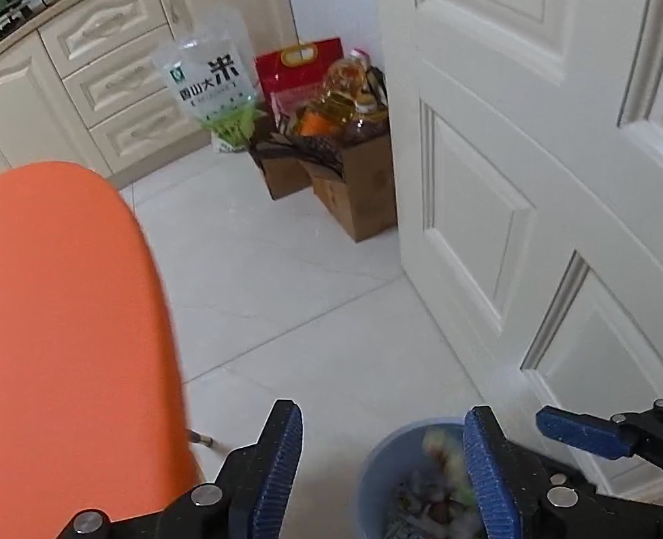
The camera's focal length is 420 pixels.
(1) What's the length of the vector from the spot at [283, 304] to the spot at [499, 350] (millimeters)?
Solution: About 566 mm
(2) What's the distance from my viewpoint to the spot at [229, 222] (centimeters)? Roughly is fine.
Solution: About 127 cm
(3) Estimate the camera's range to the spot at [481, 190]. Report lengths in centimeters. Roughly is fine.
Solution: About 50 cm
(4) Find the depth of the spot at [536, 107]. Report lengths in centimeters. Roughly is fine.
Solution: About 32 cm
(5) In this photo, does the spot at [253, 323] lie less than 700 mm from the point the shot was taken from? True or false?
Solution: False
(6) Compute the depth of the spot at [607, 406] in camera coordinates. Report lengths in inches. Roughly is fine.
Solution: About 15 in
